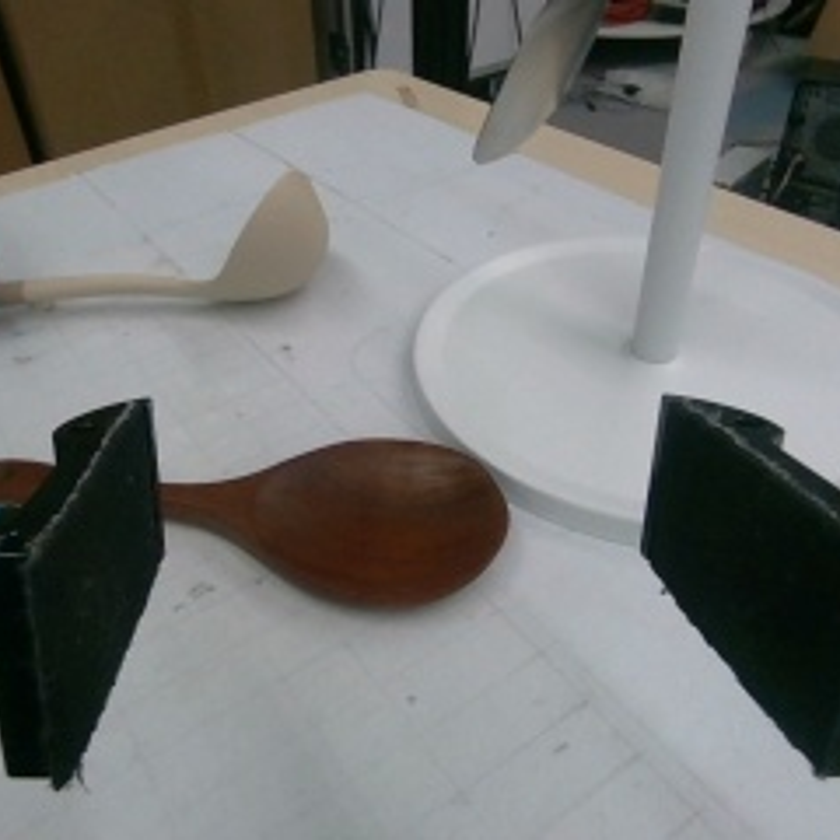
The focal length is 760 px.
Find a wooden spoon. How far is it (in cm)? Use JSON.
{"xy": [372, 516], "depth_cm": 27.6}
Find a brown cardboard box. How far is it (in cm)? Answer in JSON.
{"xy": [131, 64], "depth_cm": 178.3}
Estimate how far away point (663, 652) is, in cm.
23.4
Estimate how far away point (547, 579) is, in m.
0.26
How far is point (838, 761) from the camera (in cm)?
7.2
